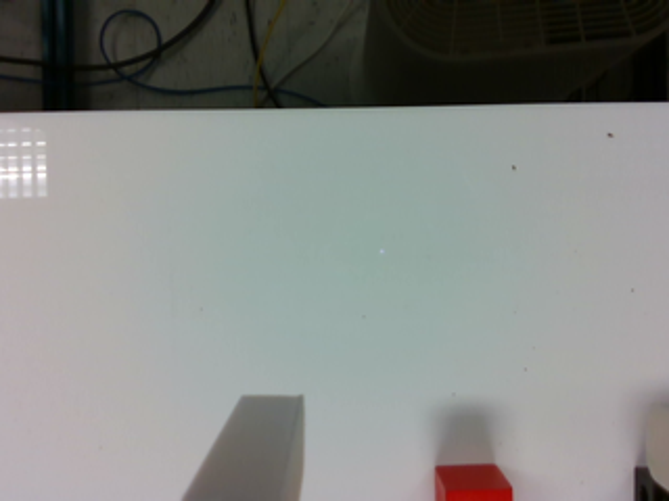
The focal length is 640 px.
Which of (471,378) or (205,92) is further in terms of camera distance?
(205,92)

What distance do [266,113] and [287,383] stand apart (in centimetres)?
12.6

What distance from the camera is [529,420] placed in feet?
0.987

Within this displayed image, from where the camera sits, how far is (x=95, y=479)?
0.986 feet

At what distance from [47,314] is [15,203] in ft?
0.175

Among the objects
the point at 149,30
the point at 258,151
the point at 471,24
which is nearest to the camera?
the point at 258,151

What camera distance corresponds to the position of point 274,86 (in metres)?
1.263

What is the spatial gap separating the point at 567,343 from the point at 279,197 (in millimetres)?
151

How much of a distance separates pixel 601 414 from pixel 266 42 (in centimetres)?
109.6

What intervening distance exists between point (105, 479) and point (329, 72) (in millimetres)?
1069

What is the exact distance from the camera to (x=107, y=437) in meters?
0.300

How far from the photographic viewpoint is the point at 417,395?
0.985 ft

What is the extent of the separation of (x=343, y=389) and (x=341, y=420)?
0.015 metres

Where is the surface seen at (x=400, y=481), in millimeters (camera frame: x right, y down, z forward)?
(30, 108, 300)

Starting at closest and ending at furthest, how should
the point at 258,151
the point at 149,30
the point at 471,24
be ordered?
the point at 258,151 → the point at 471,24 → the point at 149,30

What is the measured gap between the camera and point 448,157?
0.300 meters

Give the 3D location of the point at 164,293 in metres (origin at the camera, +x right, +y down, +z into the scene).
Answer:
(-0.080, 0.021, 0.300)

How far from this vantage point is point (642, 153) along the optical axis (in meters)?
0.301

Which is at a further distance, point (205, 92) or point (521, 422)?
point (205, 92)

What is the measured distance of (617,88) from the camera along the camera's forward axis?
4.288 feet

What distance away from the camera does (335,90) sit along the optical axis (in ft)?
4.155

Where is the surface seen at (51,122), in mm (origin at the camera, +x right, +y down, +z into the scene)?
(-132, -59, 300)

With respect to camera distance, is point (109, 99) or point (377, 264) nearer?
point (377, 264)
